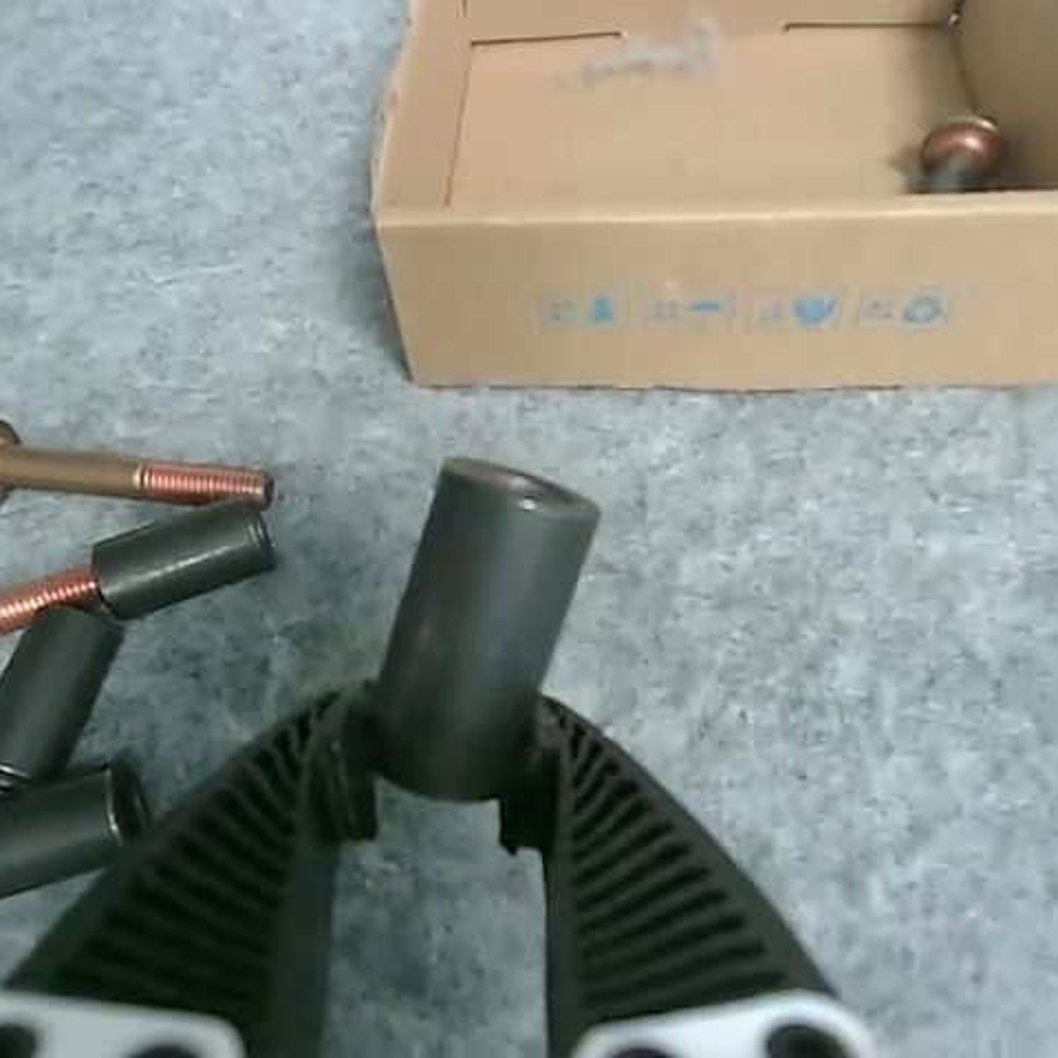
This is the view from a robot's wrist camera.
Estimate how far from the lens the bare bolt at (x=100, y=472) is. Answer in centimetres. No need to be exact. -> 23
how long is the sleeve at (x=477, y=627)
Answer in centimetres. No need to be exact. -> 4
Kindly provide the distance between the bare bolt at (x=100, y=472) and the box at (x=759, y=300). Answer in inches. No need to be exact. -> 6
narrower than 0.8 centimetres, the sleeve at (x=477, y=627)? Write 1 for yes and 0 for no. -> 0
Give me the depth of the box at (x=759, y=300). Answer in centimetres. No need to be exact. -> 21
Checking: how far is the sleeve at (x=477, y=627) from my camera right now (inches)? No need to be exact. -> 4
